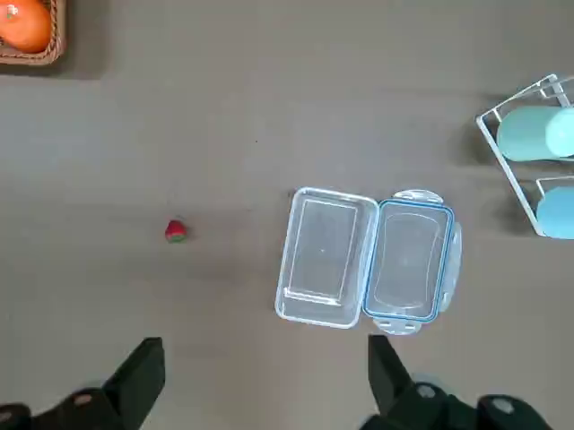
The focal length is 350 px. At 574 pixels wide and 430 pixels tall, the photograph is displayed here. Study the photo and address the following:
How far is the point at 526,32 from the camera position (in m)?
0.549

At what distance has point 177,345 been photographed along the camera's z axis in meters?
0.600

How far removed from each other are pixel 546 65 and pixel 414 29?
0.221 m

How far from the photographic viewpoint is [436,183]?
57.3 cm

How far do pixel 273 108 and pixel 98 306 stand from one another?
1.475 feet

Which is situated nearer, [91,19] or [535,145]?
[535,145]

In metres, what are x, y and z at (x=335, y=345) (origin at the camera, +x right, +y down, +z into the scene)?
(0.083, 0.224, 0.601)

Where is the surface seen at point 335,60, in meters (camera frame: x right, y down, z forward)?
(0.076, -0.250, 0.553)

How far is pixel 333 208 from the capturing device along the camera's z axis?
577mm

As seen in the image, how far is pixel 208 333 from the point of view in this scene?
1.965ft

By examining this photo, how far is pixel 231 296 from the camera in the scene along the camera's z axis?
59.3 cm

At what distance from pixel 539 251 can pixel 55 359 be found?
0.855 metres

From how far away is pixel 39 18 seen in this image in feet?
1.639

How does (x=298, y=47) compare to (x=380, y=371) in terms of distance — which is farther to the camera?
(x=298, y=47)

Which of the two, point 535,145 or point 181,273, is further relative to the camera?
point 181,273

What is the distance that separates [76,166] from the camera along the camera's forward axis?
57.0 centimetres

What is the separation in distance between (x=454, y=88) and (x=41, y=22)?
0.632m

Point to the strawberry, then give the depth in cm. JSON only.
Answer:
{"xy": [177, 231], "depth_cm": 56.0}

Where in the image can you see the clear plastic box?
(323, 256)
